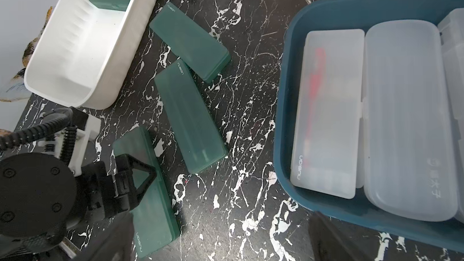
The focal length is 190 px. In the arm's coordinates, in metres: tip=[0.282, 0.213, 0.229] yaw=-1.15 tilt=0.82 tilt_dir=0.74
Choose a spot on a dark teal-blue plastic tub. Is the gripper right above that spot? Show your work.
Dark teal-blue plastic tub: at (285, 116)
Spot straight below the gripper: (268, 192)
Error right in the picture ≈ 0.033 m
Error up in the picture ≈ 0.089 m
Picture right, in the arm's axes = (cos(yaw), sin(yaw)) = (cos(-1.15), sin(-1.15)) = (0.408, -0.913)
Picture up, in the arm's axes = (-sin(yaw), cos(yaw)) = (0.913, 0.408)
Move = error right × picture right + error up × picture up = 0.033 × (0.408, -0.913) + 0.089 × (0.913, 0.408) = (0.095, 0.006) m
New position = tip + move = (0.282, 0.213) + (0.095, 0.006) = (0.377, 0.219) m
Distance to move = √(0.095² + 0.006²) = 0.095 m
Lined up (within 0.02 m)? 0.095 ≥ 0.02, so no
